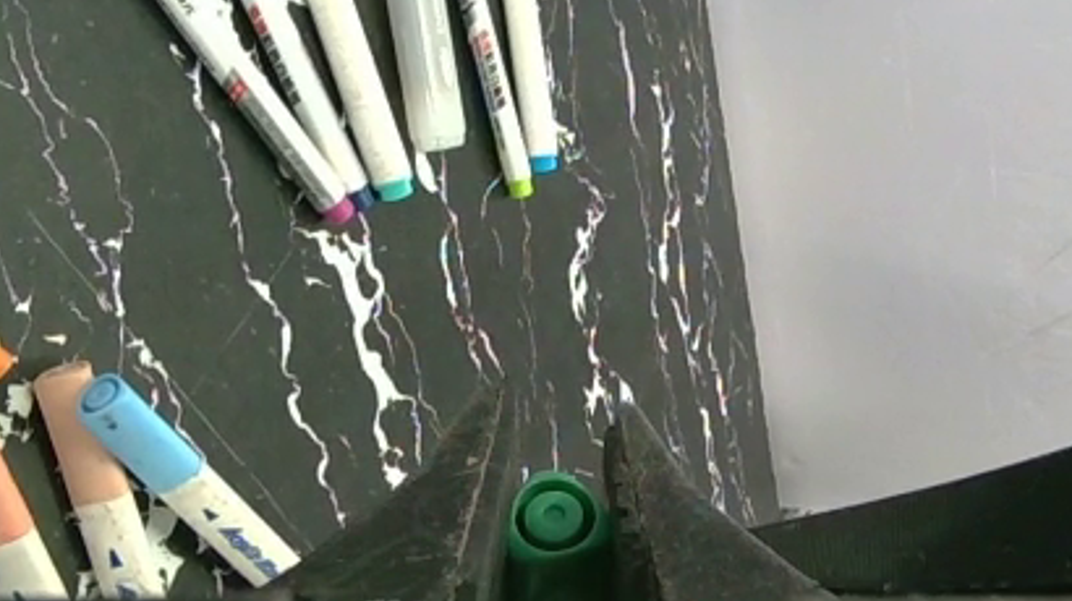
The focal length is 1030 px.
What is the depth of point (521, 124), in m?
0.413
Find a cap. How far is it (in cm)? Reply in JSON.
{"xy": [118, 416], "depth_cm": 21.4}
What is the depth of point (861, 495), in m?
0.727
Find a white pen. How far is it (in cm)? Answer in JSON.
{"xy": [207, 30], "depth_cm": 25.9}
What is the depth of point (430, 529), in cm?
9.4
